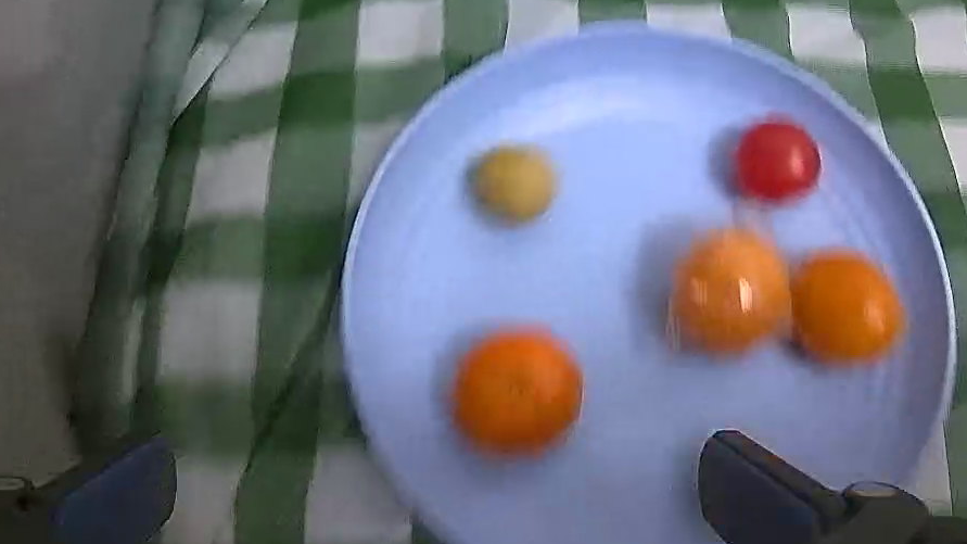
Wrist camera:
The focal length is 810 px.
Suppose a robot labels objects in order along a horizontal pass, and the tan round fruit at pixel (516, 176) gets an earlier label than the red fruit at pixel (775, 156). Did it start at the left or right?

left

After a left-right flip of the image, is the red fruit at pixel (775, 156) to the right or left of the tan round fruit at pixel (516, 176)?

left

